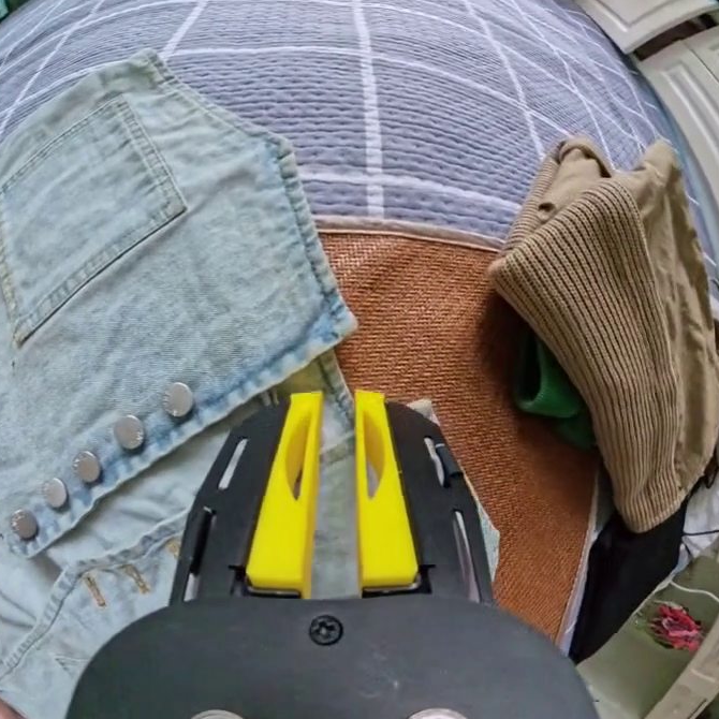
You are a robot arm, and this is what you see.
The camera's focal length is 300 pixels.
1. Between the spot at [120, 275] and the brown woven mat at [431, 338], how far is it?
About 7.1 inches.
2. how far away is the spot at [120, 275] from the camera in this shot
5.1 inches or so.
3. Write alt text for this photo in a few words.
Yellow-fingered gripper over a light denim garment
4. distance pixel [590, 565] and pixel [511, 417]
Around 8.5 inches.
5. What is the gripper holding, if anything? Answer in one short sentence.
The gripper doesn't appear to be holding anything; its yellow fingers are apart above the denim.
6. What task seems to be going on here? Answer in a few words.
Folding or sorting clothes
